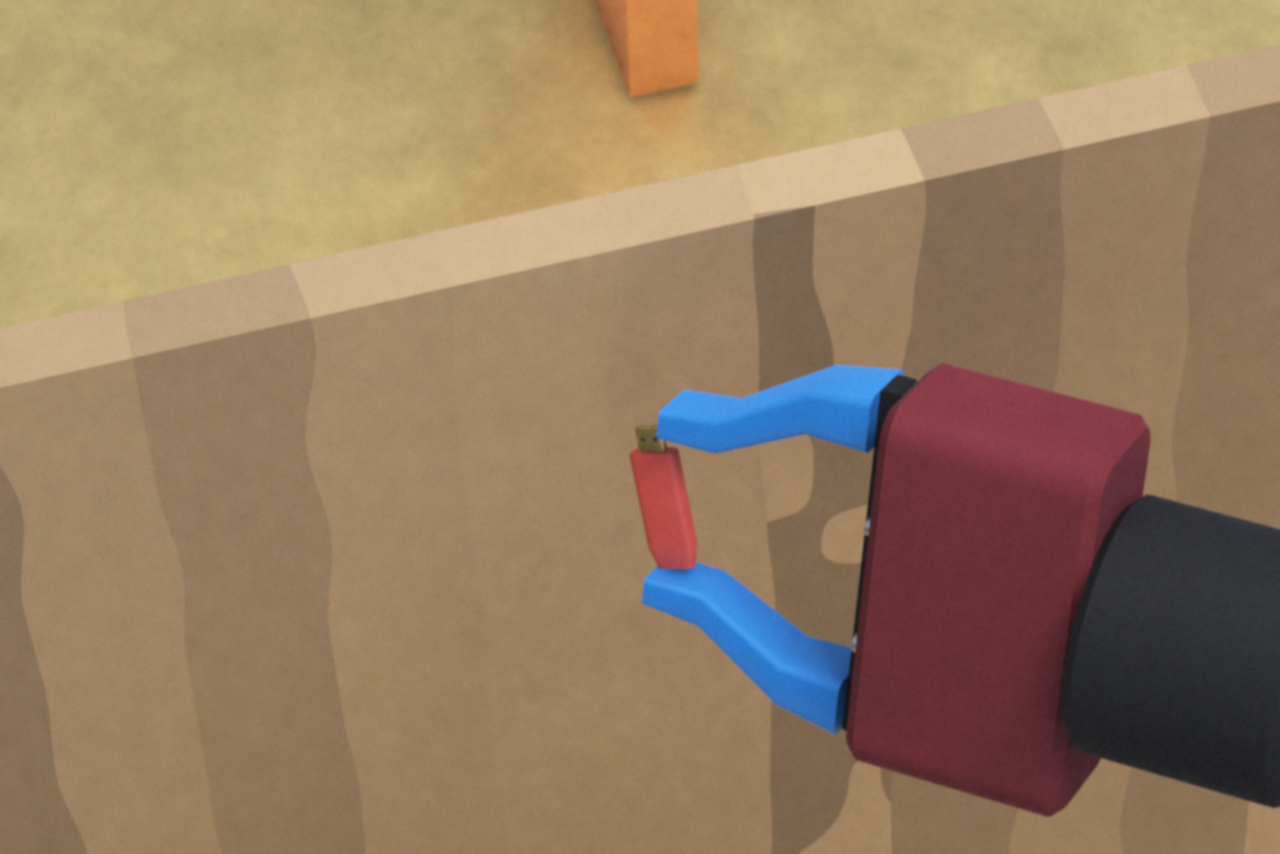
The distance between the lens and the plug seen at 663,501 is 116.6 cm.
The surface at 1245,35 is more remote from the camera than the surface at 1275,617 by 152.7 cm.
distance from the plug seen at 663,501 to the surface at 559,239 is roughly 7.8 cm
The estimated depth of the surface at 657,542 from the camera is 117.2 cm.
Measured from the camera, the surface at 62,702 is 127.0 cm away.
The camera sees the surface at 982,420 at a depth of 110.5 cm.
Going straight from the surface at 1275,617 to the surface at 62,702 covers 37.6 cm.
